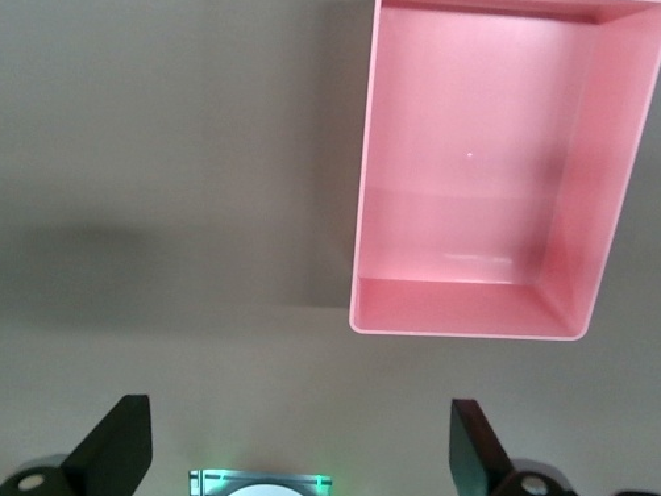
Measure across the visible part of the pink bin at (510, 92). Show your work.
True size ≈ 24.9 cm
Edges: (364, 153), (628, 174)
Size in the image = sqrt((628 - 364)^2 + (174 - 153)^2) = 265 px
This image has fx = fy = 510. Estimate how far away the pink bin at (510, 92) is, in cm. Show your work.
Depth = focal length * true size / size in the image = 510 * 24.9 / 265 = 47.9 cm
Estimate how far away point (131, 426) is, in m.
0.135
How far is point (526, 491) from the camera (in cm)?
10.1
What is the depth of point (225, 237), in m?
0.569
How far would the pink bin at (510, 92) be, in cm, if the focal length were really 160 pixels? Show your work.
Depth = focal length * true size / size in the image = 160 * 24.9 / 265 = 15.0 cm
